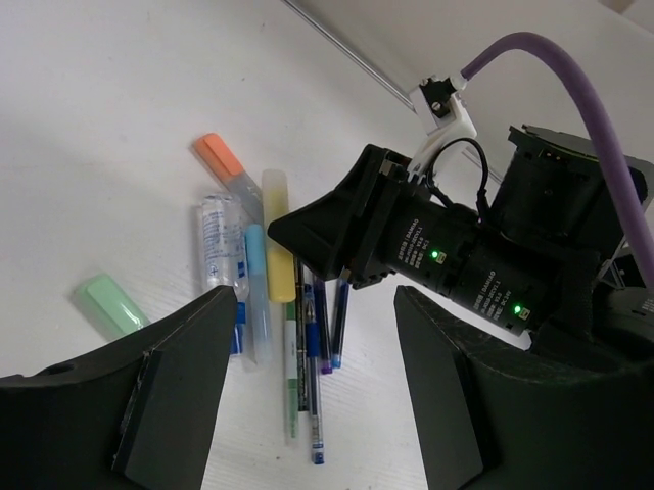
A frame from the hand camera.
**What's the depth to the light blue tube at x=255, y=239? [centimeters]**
34 cm

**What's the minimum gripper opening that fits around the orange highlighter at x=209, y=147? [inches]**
1 in

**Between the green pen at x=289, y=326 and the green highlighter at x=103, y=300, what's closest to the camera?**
the green highlighter

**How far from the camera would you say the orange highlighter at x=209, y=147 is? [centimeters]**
34 cm

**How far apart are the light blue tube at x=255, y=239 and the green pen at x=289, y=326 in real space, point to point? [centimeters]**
8 cm

